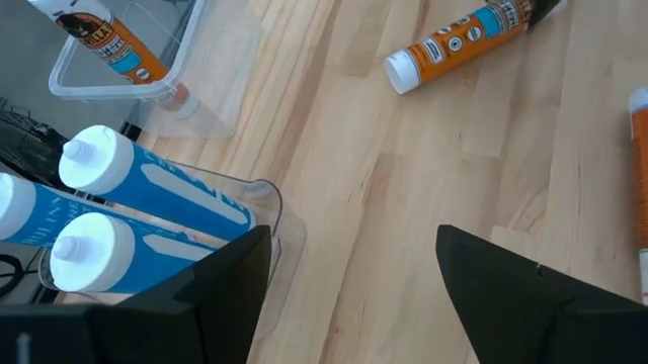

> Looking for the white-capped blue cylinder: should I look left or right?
left
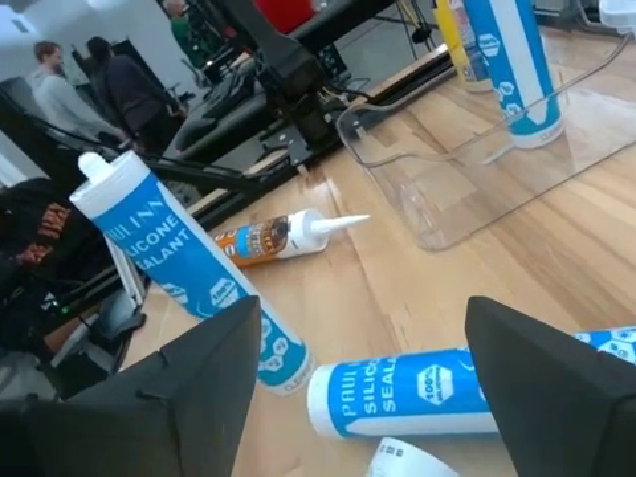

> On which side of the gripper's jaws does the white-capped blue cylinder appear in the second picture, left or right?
right
